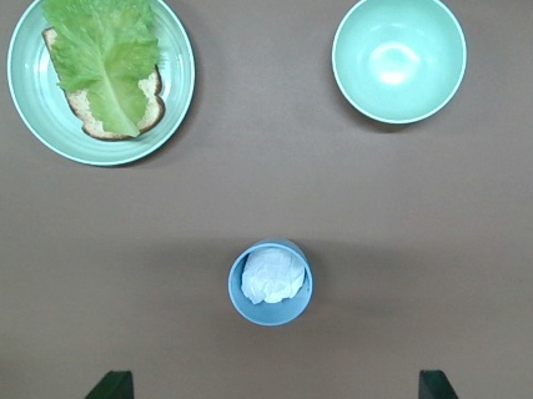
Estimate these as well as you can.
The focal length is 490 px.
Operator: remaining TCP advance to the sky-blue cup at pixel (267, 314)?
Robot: The sky-blue cup at pixel (267, 314): 31.4 cm.
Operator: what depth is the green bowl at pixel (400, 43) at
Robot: Roughly 52.6 cm from the viewpoint.
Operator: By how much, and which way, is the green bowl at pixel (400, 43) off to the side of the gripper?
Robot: 10.9 cm to the right, approximately.
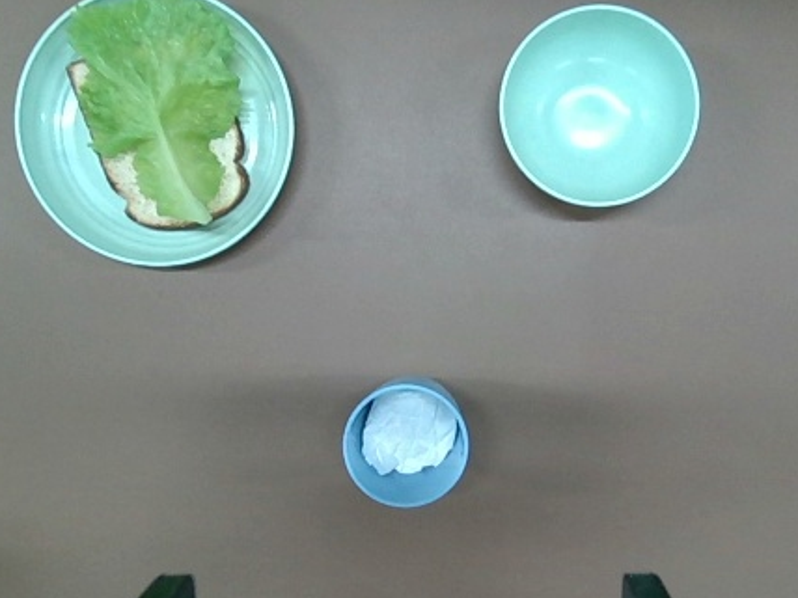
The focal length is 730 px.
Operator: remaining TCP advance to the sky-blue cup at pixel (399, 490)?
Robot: The sky-blue cup at pixel (399, 490): 31.9 cm.
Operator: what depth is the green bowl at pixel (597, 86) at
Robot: Roughly 52.7 cm from the viewpoint.
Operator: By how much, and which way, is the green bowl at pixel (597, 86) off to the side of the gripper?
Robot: 11.2 cm to the right, approximately.
